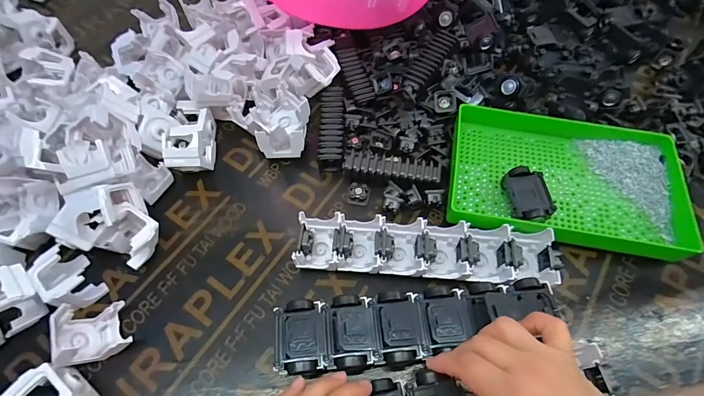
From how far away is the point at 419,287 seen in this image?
392 millimetres

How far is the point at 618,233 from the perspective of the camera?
15.88 inches

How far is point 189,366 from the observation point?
0.361 m

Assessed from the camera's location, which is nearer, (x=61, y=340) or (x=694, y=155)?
(x=61, y=340)

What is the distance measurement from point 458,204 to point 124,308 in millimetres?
367

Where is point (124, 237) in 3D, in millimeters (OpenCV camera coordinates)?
(-238, 41, 397)

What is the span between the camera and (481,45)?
518mm

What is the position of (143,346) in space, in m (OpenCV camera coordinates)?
(-0.204, 0.145, 0.371)

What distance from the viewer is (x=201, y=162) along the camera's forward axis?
0.435 metres

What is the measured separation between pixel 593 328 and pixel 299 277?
29.5 cm

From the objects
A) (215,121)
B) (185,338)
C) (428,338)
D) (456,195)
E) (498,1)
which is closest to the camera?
(428,338)

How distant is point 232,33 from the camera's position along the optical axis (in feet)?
1.711

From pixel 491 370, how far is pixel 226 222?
31.3 cm

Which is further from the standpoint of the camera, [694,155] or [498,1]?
[498,1]

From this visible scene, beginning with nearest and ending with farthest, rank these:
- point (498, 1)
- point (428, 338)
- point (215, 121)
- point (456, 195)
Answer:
point (428, 338)
point (456, 195)
point (215, 121)
point (498, 1)

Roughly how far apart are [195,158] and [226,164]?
51 mm

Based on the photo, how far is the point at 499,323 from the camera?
0.931 ft

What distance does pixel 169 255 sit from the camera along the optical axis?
41.8 centimetres

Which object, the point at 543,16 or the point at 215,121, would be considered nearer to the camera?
the point at 215,121

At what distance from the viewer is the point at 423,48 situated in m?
0.504

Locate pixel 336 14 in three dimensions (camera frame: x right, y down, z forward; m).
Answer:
(-0.022, -0.259, 0.537)

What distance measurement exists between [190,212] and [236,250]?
0.078 m

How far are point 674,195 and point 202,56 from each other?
1.919 ft
